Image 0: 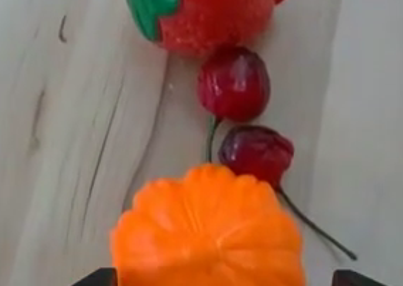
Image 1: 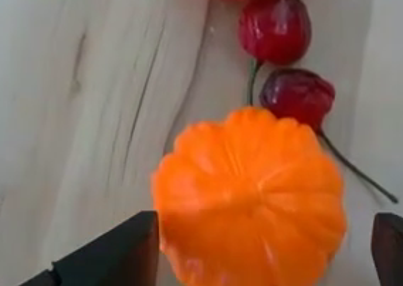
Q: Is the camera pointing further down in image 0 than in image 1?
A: No
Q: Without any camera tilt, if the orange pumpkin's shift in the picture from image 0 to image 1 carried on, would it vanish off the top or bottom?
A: Top
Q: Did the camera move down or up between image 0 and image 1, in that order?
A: Down
